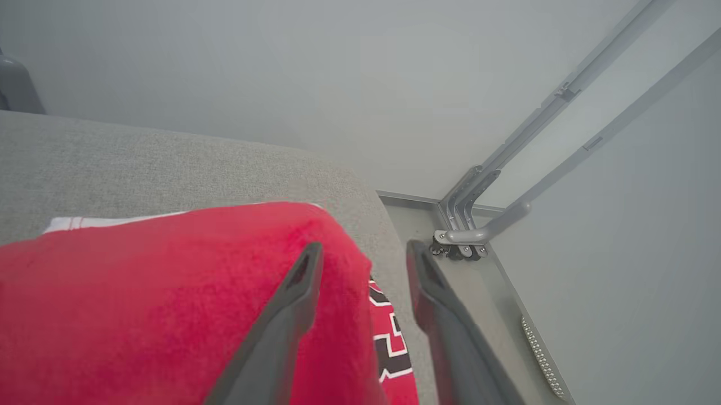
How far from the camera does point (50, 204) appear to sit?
177 mm

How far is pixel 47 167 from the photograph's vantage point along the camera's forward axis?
0.193 metres
